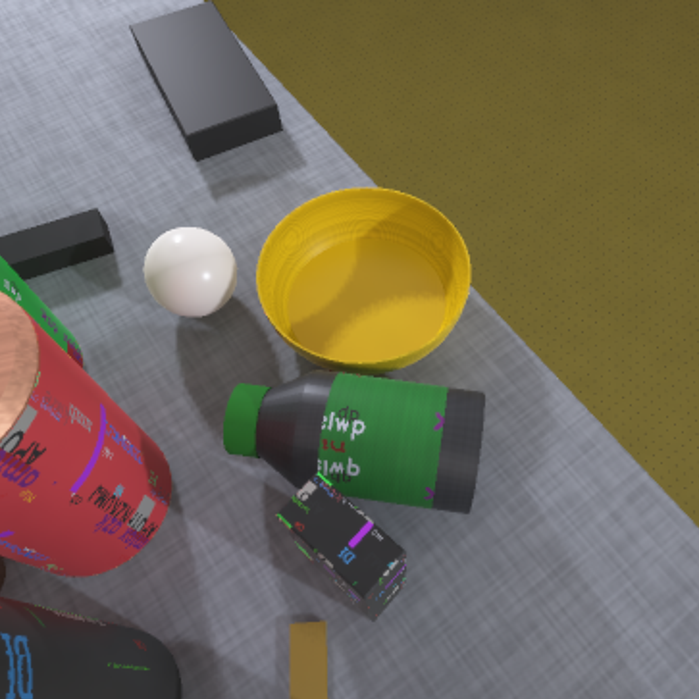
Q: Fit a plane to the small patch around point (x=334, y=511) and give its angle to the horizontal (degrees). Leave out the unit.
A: 0
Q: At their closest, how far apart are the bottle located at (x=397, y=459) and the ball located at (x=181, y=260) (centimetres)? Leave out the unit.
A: 5.0
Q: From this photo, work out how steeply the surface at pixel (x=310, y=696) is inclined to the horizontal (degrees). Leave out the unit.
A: 0
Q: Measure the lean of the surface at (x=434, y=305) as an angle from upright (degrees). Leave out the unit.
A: 89
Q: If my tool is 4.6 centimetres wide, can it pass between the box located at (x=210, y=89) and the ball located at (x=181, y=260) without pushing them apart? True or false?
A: True.
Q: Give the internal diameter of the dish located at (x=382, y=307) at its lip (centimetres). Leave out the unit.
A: 9.7
